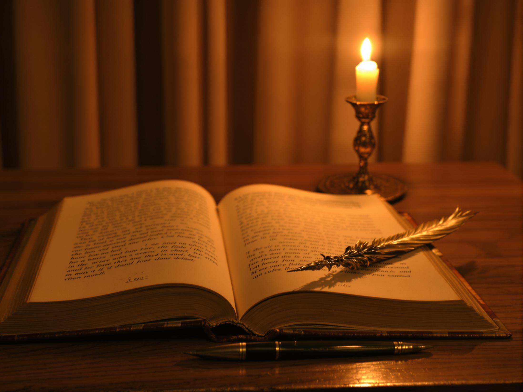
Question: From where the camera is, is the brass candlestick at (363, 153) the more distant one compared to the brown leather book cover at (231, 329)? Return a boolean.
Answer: True

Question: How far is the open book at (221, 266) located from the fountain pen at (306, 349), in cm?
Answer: The distance from the open book at (221, 266) to the fountain pen at (306, 349) is 9.1 centimetres.

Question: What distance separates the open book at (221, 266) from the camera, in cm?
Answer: Looking through the camera, the open book at (221, 266) is about 52.5 centimetres away.

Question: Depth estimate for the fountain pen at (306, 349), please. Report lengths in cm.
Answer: In this image, the depth of the fountain pen at (306, 349) is roughly 46.0 centimetres.

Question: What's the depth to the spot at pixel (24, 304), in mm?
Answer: The spot at pixel (24, 304) has a depth from the camera of 482 millimetres.

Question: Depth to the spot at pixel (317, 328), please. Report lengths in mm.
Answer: The spot at pixel (317, 328) sits 476 millimetres from the camera.

